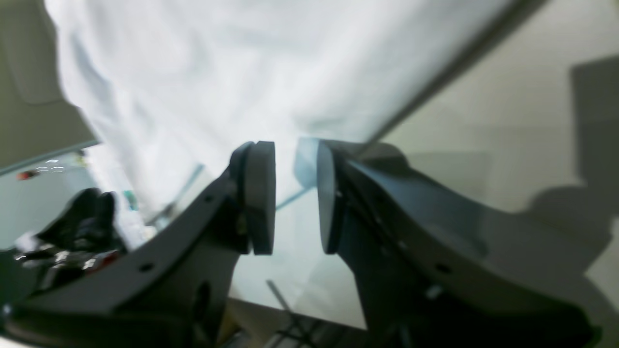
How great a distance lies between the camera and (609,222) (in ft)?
0.232

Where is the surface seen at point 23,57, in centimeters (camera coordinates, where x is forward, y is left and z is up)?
(46.7, 51.5, 21.1)

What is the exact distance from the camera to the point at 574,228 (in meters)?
0.077

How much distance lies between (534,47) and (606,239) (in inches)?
2.24

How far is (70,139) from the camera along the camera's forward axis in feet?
1.616

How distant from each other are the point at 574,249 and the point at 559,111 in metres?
0.043

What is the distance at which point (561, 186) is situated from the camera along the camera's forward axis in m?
0.075

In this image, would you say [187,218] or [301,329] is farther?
[301,329]

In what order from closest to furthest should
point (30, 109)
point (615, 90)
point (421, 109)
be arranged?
point (615, 90) → point (421, 109) → point (30, 109)

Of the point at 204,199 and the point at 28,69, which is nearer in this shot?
the point at 204,199

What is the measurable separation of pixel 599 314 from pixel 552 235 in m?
0.029

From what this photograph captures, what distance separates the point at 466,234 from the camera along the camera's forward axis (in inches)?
3.90

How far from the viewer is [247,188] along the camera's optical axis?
0.085m

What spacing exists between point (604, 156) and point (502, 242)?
0.039 meters

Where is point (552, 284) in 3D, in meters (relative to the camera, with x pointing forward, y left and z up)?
(0.086, -0.080, -0.036)

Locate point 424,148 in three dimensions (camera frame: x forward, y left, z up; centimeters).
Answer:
(9.8, -4.3, 1.0)

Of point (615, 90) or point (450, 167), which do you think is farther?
point (450, 167)

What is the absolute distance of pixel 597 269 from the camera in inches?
3.01

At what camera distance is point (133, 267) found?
0.056 meters

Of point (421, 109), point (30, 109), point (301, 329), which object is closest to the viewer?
point (421, 109)

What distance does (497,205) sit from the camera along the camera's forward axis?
0.089m
